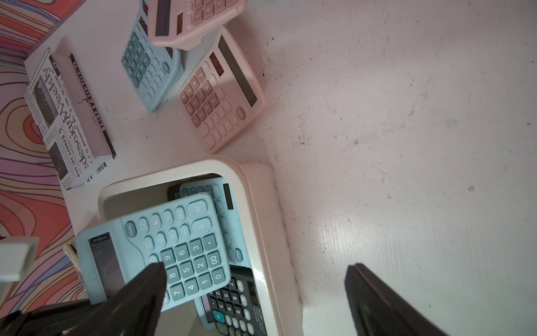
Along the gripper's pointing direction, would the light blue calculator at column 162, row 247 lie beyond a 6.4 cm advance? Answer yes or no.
Yes.

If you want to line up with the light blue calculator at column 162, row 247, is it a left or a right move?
Left, as far as I can tell.

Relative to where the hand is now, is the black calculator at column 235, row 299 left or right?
My answer: left.

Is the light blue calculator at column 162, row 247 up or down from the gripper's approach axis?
The gripper should go down.

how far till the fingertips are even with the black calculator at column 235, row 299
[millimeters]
111 mm forward.

